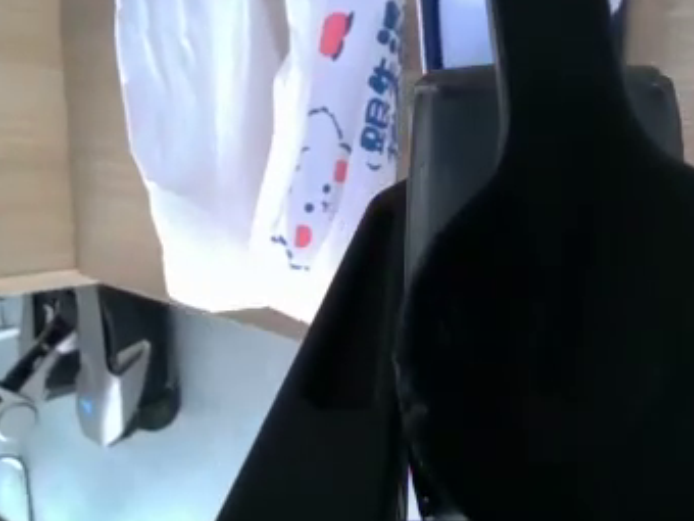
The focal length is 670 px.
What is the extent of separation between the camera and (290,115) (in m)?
0.367

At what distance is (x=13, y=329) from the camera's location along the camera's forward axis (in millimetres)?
2495

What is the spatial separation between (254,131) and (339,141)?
0.118m

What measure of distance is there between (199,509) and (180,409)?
270 mm

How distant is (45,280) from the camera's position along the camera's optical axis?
31.62 inches

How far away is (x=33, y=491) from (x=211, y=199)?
2543 mm

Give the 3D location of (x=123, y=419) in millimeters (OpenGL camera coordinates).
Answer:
(-551, -400, -1821)

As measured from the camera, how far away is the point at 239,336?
1722 millimetres

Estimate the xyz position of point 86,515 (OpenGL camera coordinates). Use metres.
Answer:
(-0.833, -0.833, -2.384)

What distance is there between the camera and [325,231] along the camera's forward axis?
0.422m

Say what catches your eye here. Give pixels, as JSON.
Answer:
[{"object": "held box", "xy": [597, 344]}]

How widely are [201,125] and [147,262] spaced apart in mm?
238

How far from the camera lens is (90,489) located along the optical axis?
234.8cm

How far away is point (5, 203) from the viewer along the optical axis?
76.1cm

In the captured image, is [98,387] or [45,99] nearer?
[45,99]

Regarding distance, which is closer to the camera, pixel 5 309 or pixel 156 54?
pixel 156 54

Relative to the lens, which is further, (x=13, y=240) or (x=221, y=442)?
(x=221, y=442)

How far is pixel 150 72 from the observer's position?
1.630 feet
